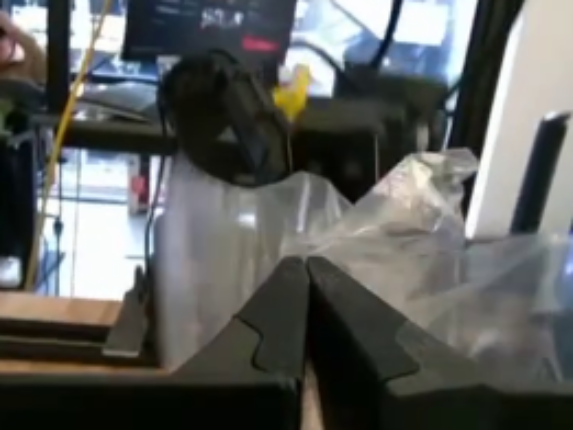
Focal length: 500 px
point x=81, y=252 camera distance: 2.60 metres.
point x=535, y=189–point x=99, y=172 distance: 2.59 metres.
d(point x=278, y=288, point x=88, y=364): 0.68 metres.
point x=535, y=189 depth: 2.68 metres.
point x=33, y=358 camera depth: 0.67 metres.
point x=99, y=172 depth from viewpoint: 3.21 metres.
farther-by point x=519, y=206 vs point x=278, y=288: 2.66 metres.
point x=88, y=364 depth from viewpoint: 0.68 metres.
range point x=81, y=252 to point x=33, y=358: 2.06 metres.
